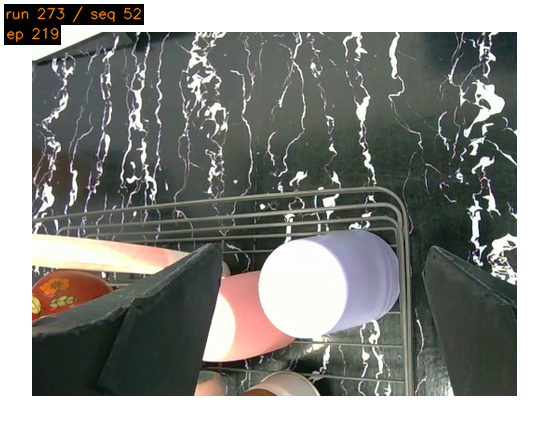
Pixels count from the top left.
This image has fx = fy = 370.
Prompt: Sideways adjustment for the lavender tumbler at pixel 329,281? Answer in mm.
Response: 5 millimeters to the right

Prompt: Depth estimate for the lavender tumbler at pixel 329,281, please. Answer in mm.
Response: ~217 millimeters

